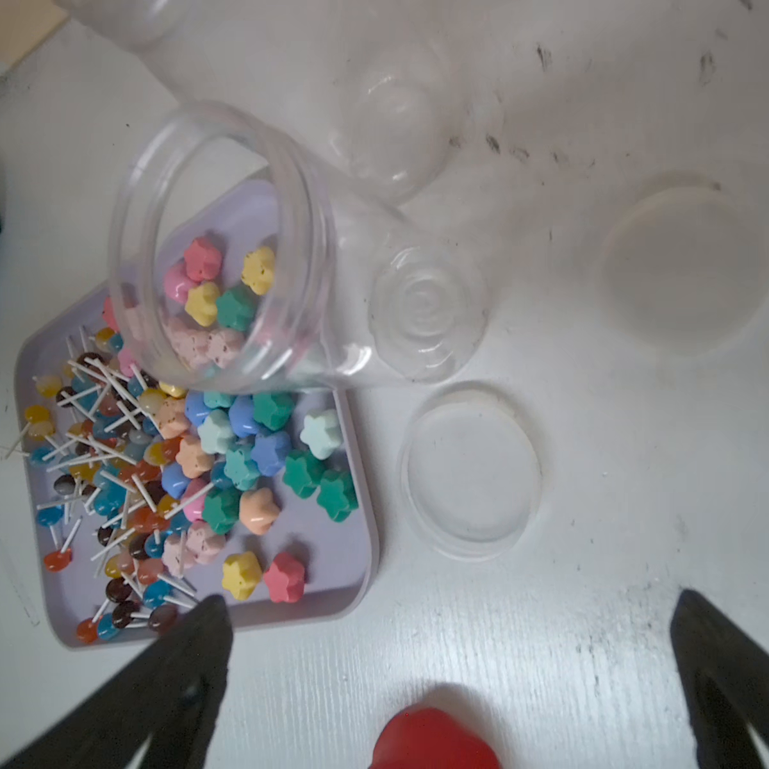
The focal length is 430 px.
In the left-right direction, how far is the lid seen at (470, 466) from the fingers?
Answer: right by 0.5 inches
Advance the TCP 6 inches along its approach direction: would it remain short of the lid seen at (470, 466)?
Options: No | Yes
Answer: No
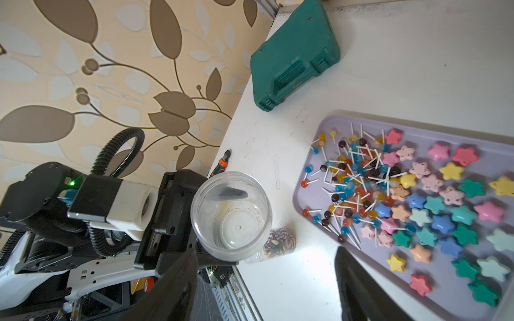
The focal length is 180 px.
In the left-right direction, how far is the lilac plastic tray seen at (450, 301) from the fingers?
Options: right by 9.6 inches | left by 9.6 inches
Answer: right by 9.6 inches
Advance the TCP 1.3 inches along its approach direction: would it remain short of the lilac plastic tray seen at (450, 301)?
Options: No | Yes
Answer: Yes
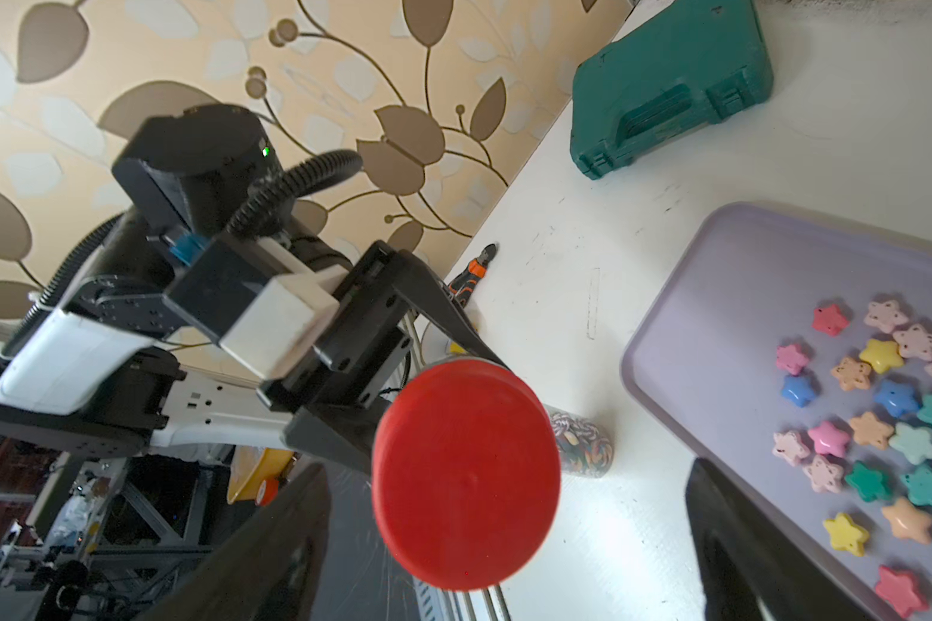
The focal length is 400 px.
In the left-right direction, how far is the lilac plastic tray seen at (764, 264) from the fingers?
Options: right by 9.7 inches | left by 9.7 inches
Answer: right by 9.7 inches
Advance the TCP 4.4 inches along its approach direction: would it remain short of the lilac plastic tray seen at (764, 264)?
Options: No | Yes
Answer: Yes
